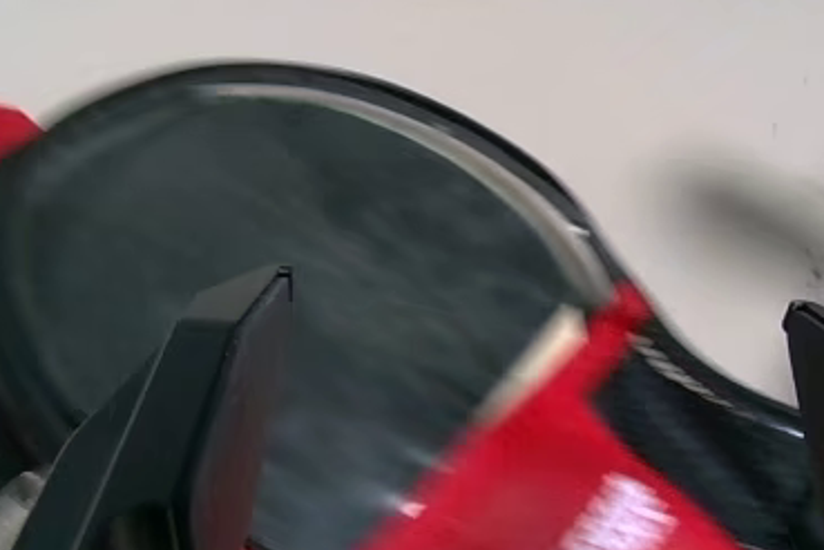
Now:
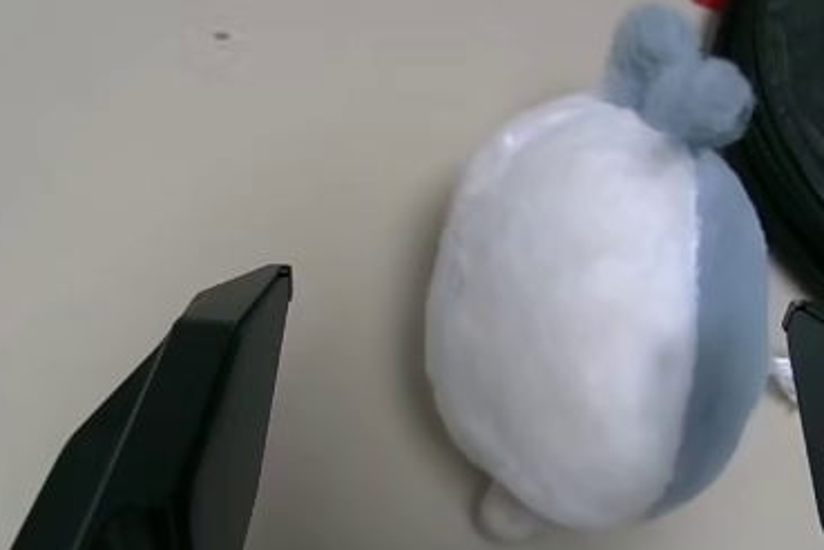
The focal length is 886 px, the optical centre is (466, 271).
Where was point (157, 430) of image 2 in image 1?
on the gripper
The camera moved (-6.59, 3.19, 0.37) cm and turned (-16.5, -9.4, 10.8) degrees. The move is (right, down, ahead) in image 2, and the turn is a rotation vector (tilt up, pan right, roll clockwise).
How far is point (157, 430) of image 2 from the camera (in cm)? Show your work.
In image 1: it moves with the camera, so can't triangulate
Depth by eye ≈ 8.6 cm
